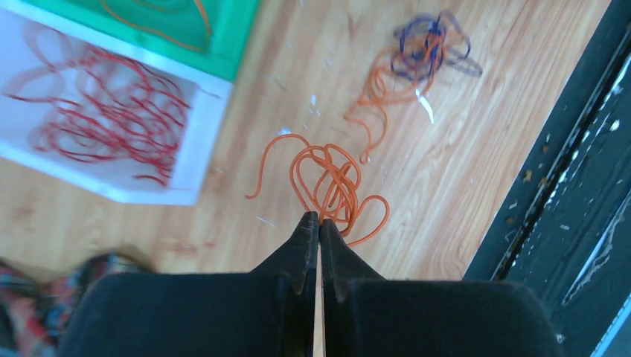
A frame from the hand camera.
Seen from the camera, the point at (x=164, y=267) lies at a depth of 35.0 cm.
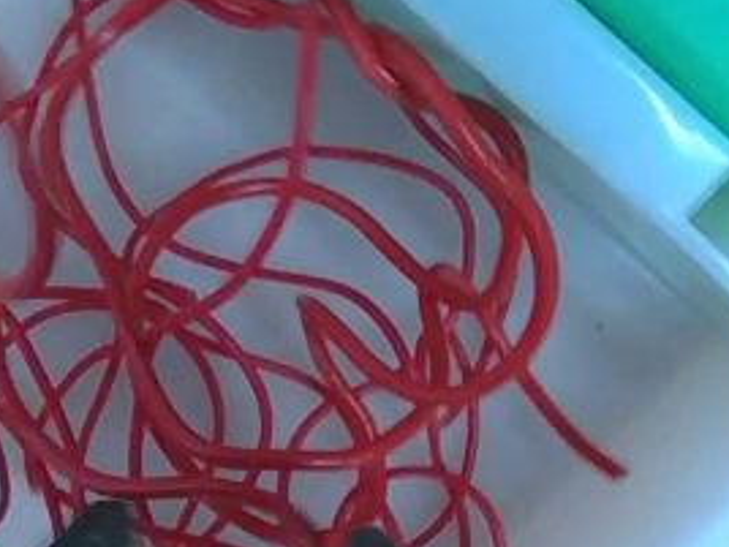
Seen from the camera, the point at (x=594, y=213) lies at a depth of 18.4 cm.
